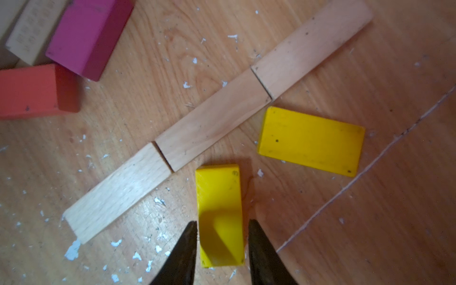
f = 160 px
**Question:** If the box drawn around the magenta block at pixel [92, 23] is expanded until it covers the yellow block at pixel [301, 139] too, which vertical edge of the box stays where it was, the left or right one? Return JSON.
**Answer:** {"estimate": "left"}

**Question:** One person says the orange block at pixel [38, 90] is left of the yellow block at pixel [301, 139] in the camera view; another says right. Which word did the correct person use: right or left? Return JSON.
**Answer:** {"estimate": "left"}

